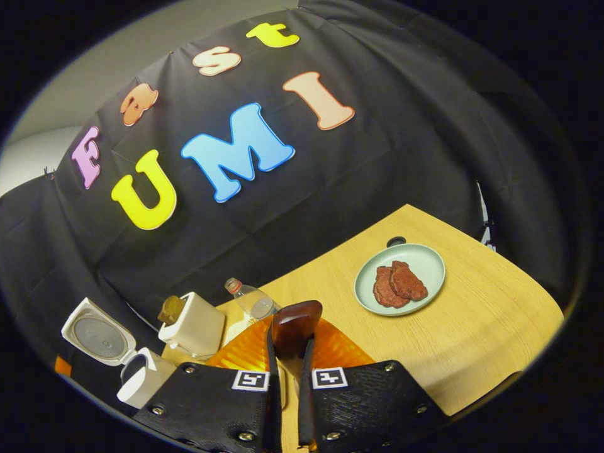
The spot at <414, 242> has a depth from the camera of 45.0 centimetres.
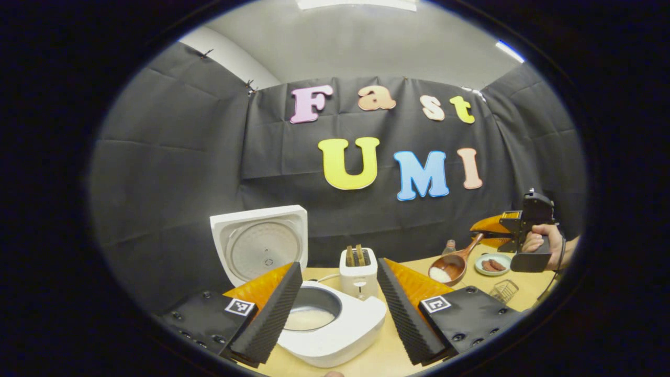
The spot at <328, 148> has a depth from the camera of 92.9 centimetres.
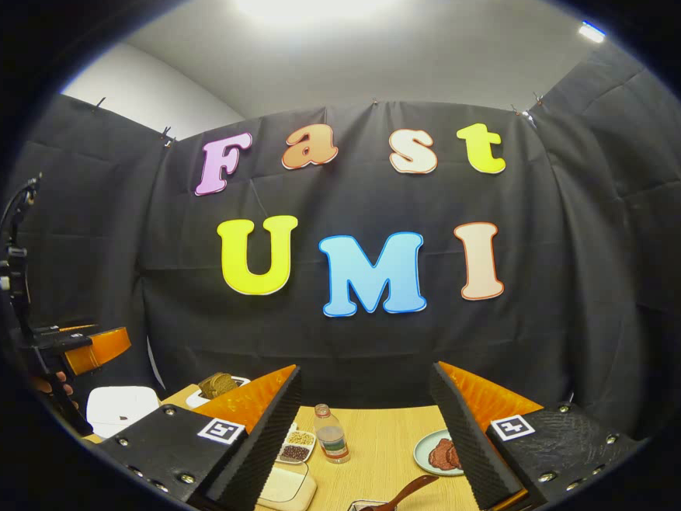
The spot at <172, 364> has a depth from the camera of 81.1 centimetres.
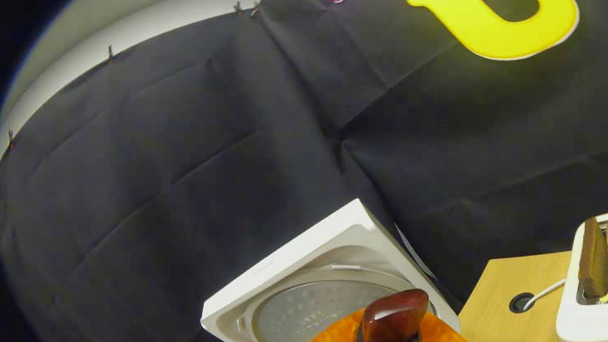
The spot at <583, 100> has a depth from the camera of 25.5 centimetres.
